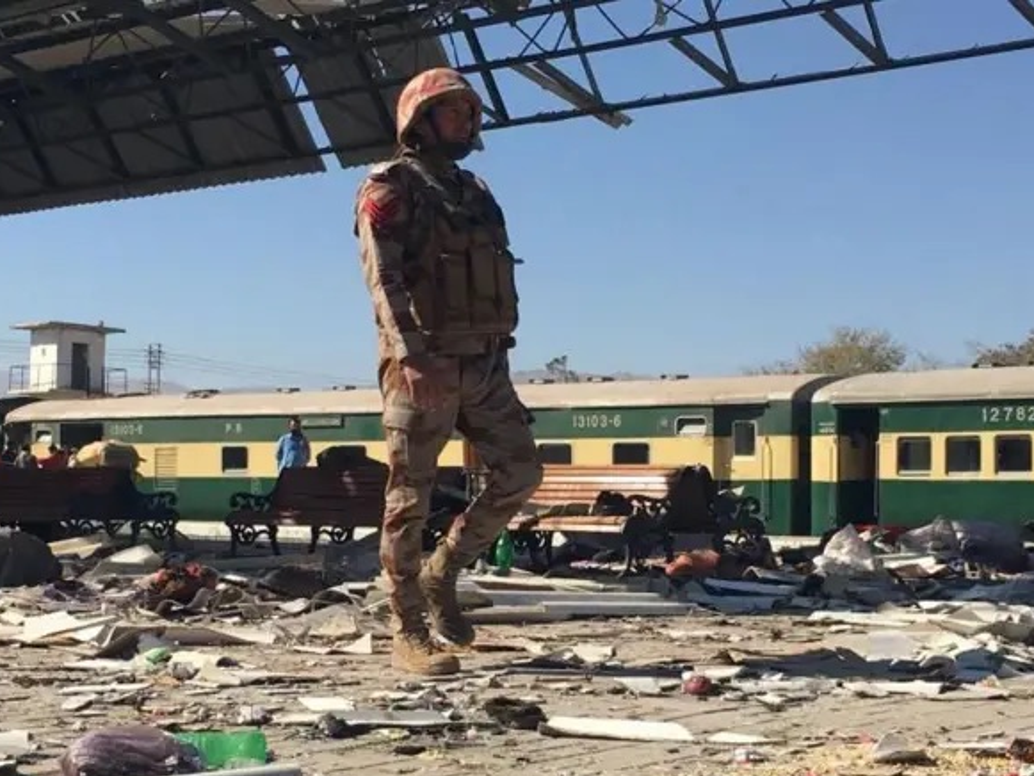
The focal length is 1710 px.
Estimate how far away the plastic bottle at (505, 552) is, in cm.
1461.7
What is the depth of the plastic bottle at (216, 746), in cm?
434.4
